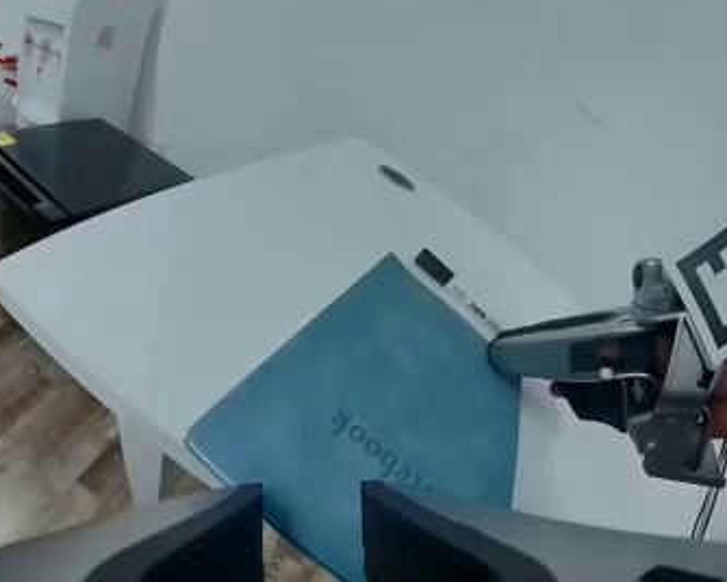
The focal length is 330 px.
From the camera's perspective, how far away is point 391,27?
0.657 meters

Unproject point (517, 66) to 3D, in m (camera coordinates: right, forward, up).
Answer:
(0.343, 0.631, 0.488)

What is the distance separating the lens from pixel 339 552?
0.343 ft

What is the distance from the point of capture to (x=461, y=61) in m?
0.658

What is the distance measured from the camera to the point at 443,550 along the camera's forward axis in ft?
0.214

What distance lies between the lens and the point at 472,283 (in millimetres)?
366

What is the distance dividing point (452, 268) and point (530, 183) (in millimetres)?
526

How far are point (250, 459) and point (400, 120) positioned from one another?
80.6 cm

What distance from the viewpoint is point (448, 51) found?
65.5cm

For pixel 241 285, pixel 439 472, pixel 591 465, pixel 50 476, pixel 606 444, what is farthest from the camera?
pixel 50 476

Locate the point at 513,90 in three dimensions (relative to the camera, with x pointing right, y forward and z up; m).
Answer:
(0.336, 0.657, 0.442)

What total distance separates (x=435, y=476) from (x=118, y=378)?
15.1 centimetres

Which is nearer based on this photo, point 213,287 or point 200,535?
point 200,535

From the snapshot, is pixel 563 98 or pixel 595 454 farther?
pixel 563 98

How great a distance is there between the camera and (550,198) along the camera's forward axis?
2.415ft

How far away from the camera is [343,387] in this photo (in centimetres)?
15.2

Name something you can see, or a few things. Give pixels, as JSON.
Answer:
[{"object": "notebook", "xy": [370, 418]}]

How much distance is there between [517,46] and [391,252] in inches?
26.07
